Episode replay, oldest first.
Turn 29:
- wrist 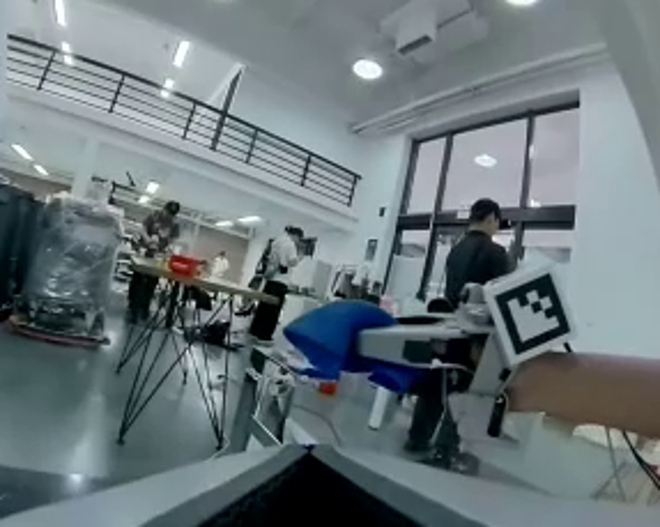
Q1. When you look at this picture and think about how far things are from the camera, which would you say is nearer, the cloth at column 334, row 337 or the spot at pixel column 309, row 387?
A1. the cloth at column 334, row 337

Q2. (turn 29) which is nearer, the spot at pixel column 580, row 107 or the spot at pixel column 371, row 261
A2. the spot at pixel column 580, row 107

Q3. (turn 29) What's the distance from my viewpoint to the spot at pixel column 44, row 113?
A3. 417cm

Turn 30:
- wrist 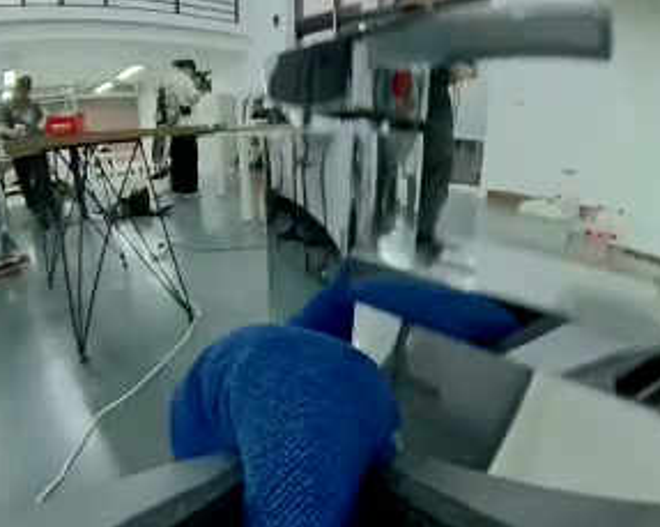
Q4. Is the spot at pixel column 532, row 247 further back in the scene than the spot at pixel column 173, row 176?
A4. no

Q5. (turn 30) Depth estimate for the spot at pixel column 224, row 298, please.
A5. 156cm

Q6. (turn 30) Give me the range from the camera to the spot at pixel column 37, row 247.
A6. 213cm

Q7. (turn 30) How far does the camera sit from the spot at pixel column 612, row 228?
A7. 352cm

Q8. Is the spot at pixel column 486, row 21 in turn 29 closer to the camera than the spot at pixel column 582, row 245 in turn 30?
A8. no

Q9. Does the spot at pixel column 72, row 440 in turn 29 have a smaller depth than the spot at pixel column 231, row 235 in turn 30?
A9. yes

